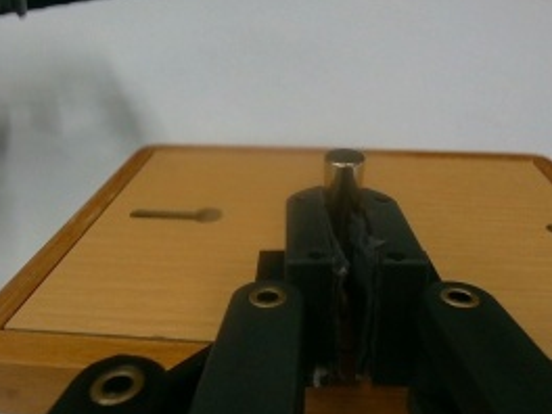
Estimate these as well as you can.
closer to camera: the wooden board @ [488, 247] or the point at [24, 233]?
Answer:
Should be the wooden board @ [488, 247].
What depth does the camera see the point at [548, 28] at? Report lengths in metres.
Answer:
Depth: 0.315 metres.
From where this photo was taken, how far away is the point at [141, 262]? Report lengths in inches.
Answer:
It's roughly 4.3 inches from the lens.
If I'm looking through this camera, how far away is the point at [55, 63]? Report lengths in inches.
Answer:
The camera is 12.3 inches from the point at [55, 63].
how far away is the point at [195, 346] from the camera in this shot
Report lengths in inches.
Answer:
3.4 inches.
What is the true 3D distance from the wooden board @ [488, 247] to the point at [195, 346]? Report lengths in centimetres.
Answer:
Around 7.8 centimetres.
